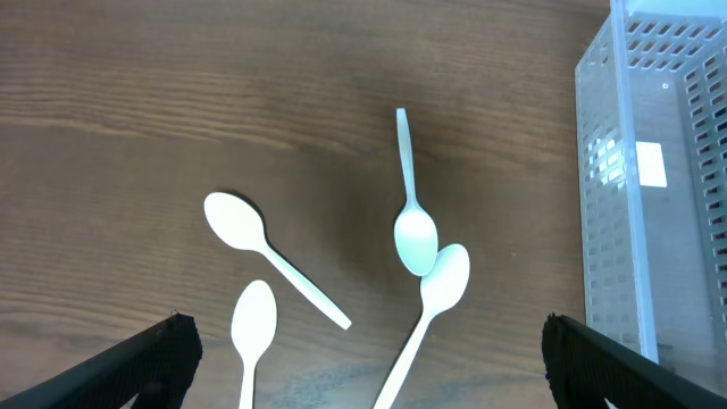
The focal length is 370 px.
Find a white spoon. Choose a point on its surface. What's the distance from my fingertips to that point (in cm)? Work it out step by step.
Where the fingertips would meet: pixel (362, 335), depth: about 9.5 cm
White spoon: pixel (256, 310), depth: about 31.2 cm
Forward = object depth - fingertip depth = 31.2 - 9.5 = 21.7 cm
Right of the fingertips: about -9.3 cm
Down from the fingertips: about 5.6 cm
Distance = sqrt(forward^2 + right^2 + down^2) = sqrt(21.7^2 + (-9.3)^2 + 5.6^2) = 24.3 cm
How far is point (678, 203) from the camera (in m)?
0.332
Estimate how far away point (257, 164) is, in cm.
35.5
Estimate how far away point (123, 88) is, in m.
0.384
